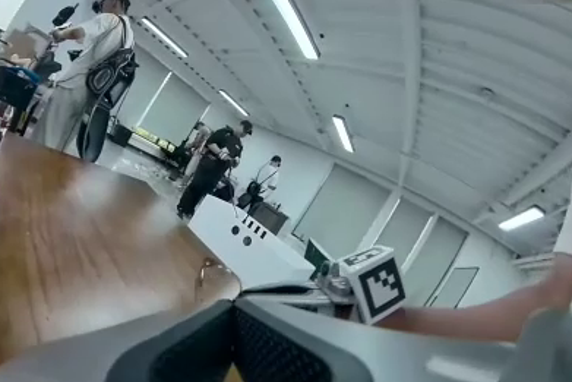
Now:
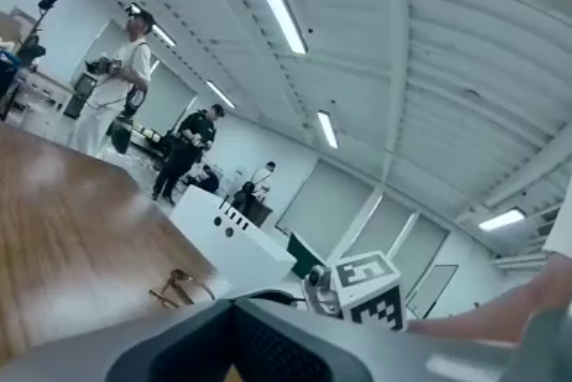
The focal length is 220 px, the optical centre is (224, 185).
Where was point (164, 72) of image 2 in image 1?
[177, 83]
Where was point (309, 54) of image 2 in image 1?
[321, 59]
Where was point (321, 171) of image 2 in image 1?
[337, 176]
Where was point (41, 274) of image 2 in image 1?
[76, 295]
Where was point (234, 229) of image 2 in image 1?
[252, 237]
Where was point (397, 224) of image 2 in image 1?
[416, 228]
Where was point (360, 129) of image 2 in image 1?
[376, 132]
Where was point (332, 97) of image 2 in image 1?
[346, 101]
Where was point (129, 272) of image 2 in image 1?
[160, 288]
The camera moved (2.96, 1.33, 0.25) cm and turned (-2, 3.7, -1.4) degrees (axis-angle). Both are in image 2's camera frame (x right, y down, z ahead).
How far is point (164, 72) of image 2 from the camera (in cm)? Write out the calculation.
In image 1: (177, 83)
Lens distortion: too large to triangulate
Estimated depth ≈ 490.4 cm
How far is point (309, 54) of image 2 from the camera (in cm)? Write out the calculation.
In image 1: (321, 59)
Lens distortion: too large to triangulate
Estimated depth ≈ 265.0 cm
